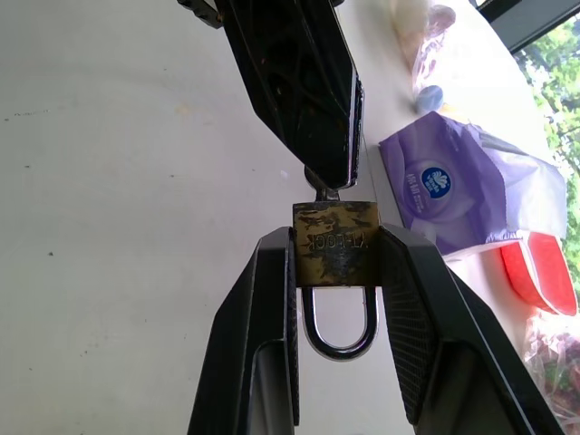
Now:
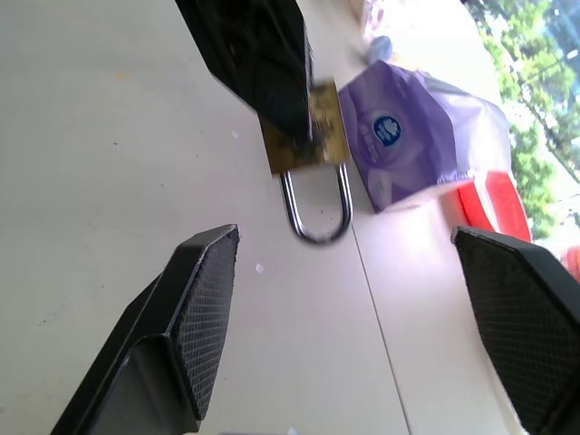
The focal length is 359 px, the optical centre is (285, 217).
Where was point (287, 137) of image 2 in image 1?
moved
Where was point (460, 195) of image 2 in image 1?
[502, 253]
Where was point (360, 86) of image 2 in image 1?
[410, 135]
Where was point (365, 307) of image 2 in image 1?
hidden
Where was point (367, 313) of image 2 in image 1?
hidden
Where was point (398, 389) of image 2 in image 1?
out of view
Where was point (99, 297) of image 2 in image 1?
[140, 334]
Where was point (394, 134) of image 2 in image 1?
[443, 187]
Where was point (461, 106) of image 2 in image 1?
[515, 164]
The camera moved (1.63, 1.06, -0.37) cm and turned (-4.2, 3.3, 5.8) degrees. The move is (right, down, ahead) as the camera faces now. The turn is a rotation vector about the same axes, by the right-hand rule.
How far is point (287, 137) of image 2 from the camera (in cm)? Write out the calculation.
In image 1: it moved, so can't triangulate
Depth by eye: about 12.2 cm
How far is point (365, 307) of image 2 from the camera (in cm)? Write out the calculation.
In image 1: hidden, so can't triangulate
Depth by eye: about 28.0 cm
